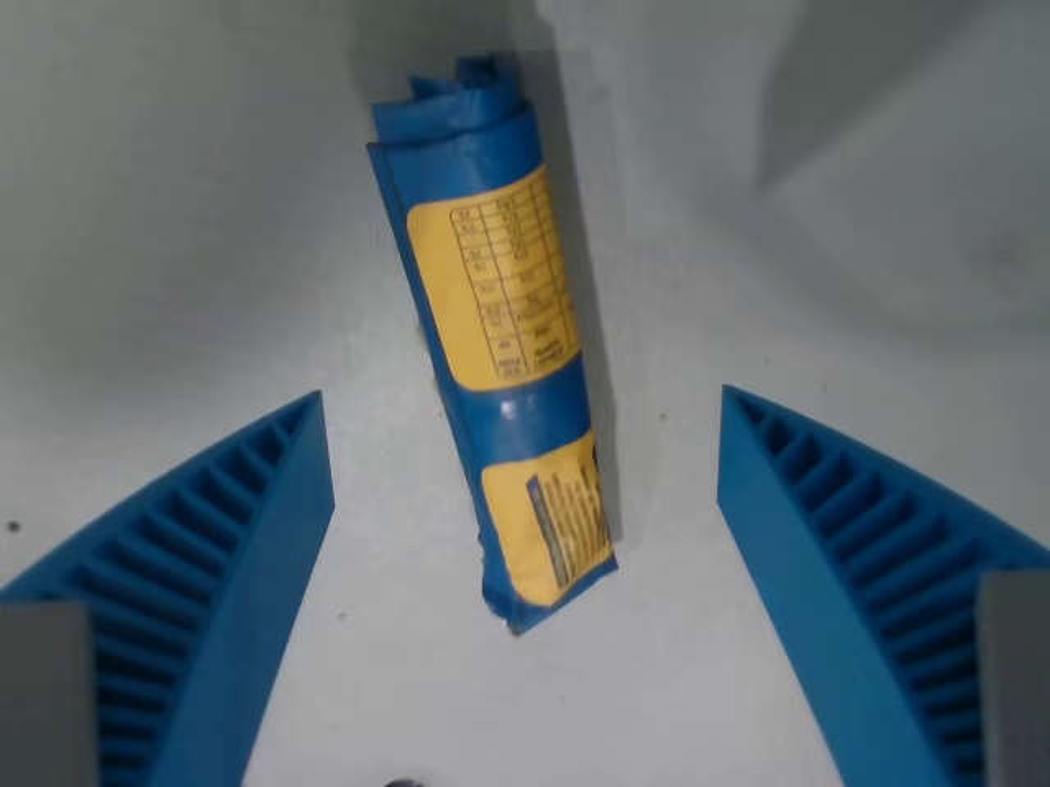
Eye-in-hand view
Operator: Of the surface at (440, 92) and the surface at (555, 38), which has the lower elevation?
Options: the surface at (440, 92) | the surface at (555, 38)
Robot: the surface at (555, 38)
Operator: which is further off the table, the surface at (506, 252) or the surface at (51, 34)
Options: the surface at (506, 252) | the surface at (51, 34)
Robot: the surface at (506, 252)
